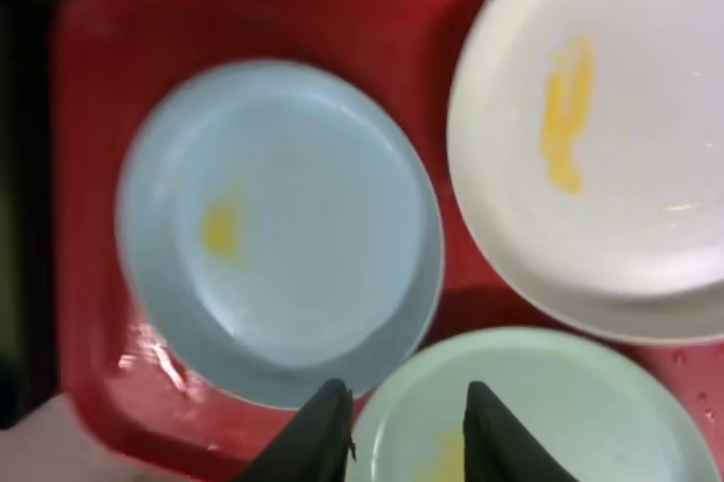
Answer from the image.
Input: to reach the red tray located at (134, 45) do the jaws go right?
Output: nope
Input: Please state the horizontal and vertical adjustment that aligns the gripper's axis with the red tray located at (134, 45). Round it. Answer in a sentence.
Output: The gripper should go 15 cm to the left and 7 cm up.
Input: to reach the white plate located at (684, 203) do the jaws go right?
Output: yep
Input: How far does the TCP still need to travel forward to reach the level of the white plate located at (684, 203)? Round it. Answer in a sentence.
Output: For the fingertips to be even with the white plate located at (684, 203), the arm must advance 12 cm.
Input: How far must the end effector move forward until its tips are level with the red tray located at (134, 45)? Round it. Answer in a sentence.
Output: The forward offset of the red tray located at (134, 45) from the gripper's fingertips along the gripper's pointing direction is 20 cm.
